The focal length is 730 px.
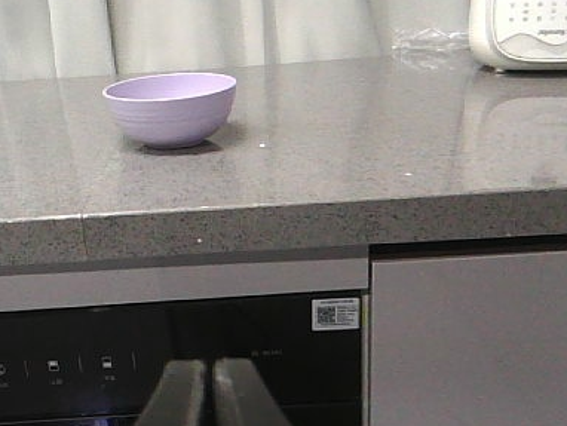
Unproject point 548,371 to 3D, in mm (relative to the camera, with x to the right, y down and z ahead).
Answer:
(222, 135, 651)

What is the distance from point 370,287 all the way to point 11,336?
0.305 metres

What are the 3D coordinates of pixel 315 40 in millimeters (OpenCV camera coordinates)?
(48, -266, 1163)

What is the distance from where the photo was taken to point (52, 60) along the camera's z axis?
1137mm

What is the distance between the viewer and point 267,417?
0.096 m

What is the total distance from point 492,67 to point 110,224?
24.33 inches

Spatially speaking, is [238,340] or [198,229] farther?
[238,340]

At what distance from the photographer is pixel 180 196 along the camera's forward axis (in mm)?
589

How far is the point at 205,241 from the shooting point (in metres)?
0.568

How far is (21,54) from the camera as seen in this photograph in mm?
1128

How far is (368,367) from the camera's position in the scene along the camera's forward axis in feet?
2.111

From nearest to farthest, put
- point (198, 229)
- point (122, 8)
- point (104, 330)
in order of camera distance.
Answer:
point (198, 229)
point (104, 330)
point (122, 8)

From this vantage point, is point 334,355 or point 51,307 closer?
point 51,307

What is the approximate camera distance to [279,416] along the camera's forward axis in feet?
0.323

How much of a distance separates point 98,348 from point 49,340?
0.042m

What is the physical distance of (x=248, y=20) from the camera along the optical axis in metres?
1.145

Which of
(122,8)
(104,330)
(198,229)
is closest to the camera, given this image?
(198,229)

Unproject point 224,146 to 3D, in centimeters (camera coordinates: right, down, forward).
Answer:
(-5.7, -6.5, 71.8)

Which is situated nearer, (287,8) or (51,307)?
(51,307)

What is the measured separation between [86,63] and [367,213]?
0.715 m

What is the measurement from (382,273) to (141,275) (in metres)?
0.195

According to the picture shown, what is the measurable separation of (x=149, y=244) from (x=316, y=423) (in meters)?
0.234

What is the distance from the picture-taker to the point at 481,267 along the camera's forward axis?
610 millimetres
